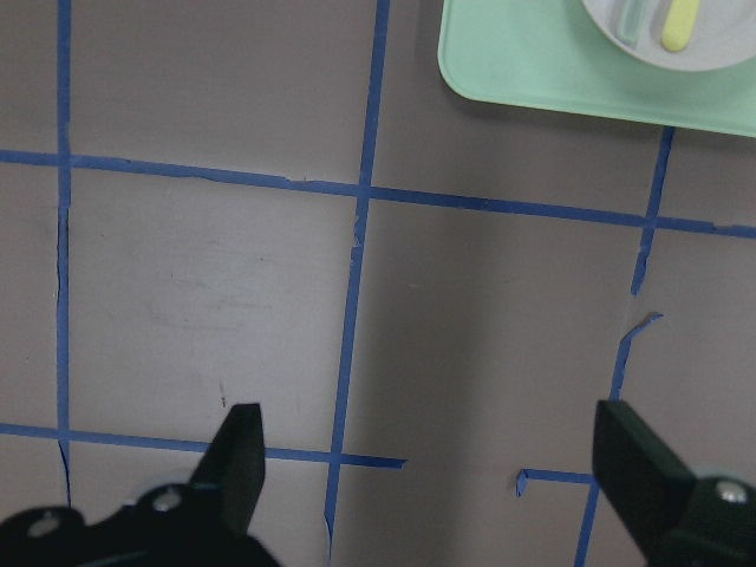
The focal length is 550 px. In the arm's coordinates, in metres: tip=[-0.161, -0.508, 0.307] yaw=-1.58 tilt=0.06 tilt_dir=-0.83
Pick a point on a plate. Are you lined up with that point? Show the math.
Plate: at (723, 40)
Spot straight below the gripper: (392, 268)
Error right in the picture ~ 0.255 m
Error up in the picture ~ 0.173 m
Picture right, in the arm's axes = (cos(yaw), sin(yaw)) = (cos(-1.58), sin(-1.58)) = (-0.009, -1.000)
Picture up, in the arm's axes = (-sin(yaw), cos(yaw)) = (1.000, -0.009)
Move = error right * picture right + error up * picture up = 0.255 * (-0.009, -1.000) + 0.173 * (1.000, -0.009) = (0.171, -0.257) m
New position = tip + move = (-0.161, -0.508) + (0.171, -0.257) = (0.010, -0.765) m
Length of the move = sqrt(0.171**2 + (-0.257)**2) = 0.309 m
Lined up (within 0.02 m)? 0.309 >= 0.02, so no
